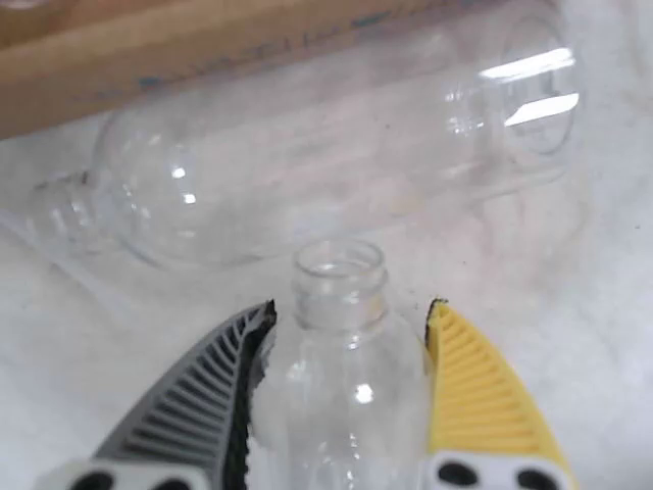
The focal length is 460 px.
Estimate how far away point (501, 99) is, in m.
0.133
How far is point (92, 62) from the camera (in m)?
0.082
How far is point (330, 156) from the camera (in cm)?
13.4
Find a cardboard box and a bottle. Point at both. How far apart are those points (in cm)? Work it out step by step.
Cardboard box: at (76, 56), depth ≈ 7.9 cm
Bottle: at (341, 383), depth ≈ 12.9 cm
Difference in the image plane ≈ 8.5 cm
Depth difference = 12.9 − 7.9 = 5.0 cm
Distance = √(difference in the image plane² + depth difference²) = √(8.5² + 5.0²) = 9.9 cm
